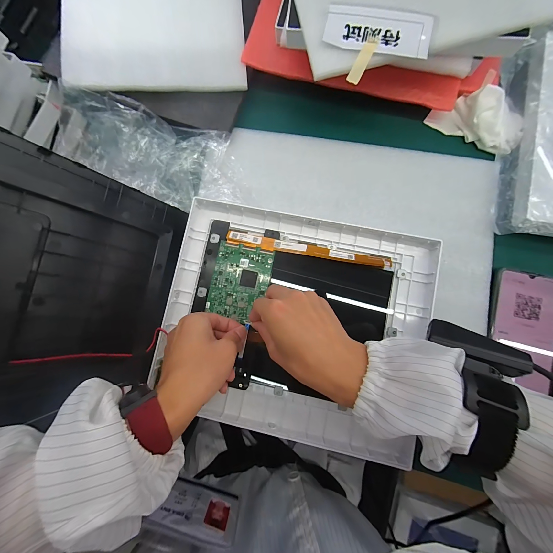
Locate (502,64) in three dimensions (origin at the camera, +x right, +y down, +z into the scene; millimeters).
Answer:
(291, -273, 303)

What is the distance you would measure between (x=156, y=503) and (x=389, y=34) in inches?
17.35

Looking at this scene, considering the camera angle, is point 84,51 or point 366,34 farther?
point 84,51

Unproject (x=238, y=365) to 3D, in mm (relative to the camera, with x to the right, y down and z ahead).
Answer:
(-45, 108, 284)

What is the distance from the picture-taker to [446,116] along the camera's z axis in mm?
312

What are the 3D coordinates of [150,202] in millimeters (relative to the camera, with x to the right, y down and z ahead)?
(-148, -87, 275)

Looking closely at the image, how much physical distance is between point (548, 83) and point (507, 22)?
11.6 centimetres

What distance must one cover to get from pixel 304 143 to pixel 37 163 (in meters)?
0.278

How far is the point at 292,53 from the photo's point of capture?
305mm

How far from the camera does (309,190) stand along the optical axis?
12.21 inches

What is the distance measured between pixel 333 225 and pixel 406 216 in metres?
0.097

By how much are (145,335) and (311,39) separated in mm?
369

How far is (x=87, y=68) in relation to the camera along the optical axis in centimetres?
28.7

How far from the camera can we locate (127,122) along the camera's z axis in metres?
0.290

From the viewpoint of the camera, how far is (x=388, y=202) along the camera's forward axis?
30.5 centimetres

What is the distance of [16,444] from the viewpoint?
0.133m

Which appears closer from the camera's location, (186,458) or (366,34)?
(366,34)

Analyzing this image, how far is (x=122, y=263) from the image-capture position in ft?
0.842

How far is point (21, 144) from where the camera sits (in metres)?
0.190

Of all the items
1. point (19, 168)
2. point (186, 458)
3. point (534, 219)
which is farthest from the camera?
point (186, 458)

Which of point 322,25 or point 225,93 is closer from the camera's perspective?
point 322,25

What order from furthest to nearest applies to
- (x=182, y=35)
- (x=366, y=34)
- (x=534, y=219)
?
1. (x=182, y=35)
2. (x=534, y=219)
3. (x=366, y=34)

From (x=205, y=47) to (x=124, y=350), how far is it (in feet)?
1.318
